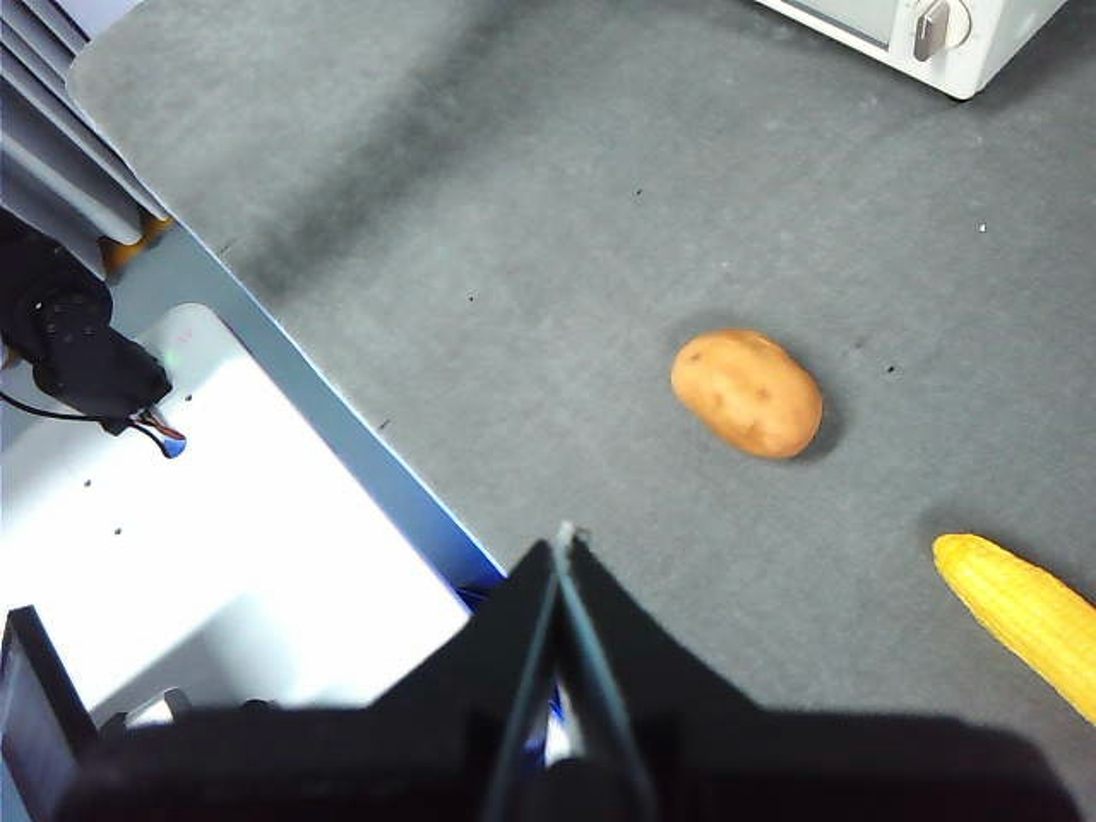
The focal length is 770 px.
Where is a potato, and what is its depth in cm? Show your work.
Location: (745, 394)
Endpoints: (693, 339), (809, 446)
Apparent span = √((809 − 693)² + (446 − 339)²) = 158 px
True span ≈ 9.0 cm
Depth = focal length × true span ÷ apparent span = 770 × 9.0 ÷ 158 = 43.9 cm
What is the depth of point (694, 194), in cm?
54.7
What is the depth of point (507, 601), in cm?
10.3
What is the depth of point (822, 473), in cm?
45.3
